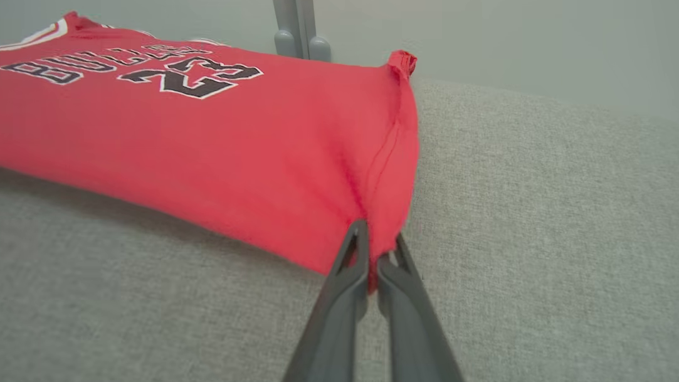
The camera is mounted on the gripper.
The distance from the camera to point (266,282) is 5.9 inches.
From the viewpoint of this photo, point (40,192) is 7.4 inches away.
The distance between the lens and point (95,220) is 6.8 inches.
Measured from the camera, point (500,182) sits behind point (33,331) by 1.9 inches.
The photo places point (643,164) at a depth of 8.0 inches.
The camera is separated from point (646,356) by 4.9 inches.
Point (266,282) and point (500,182) sit about 5.9 inches from each other.
